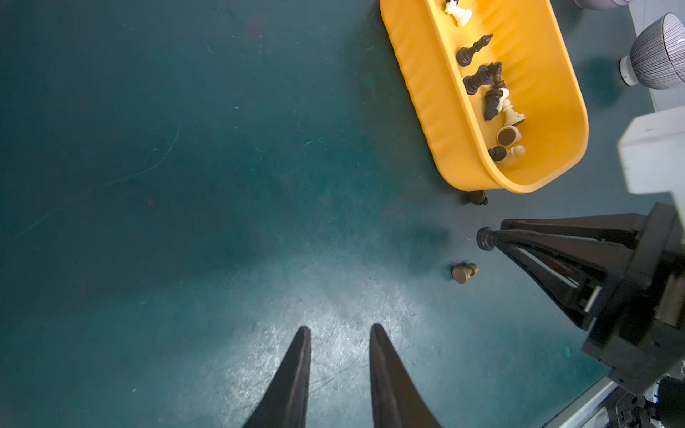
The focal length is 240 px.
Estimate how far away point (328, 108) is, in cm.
21.2
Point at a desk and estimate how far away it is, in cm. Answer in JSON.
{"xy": [185, 186], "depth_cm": 16.6}
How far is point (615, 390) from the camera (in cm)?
31.3
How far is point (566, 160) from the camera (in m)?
0.233
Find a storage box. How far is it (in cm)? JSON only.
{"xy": [418, 74], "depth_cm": 22.1}
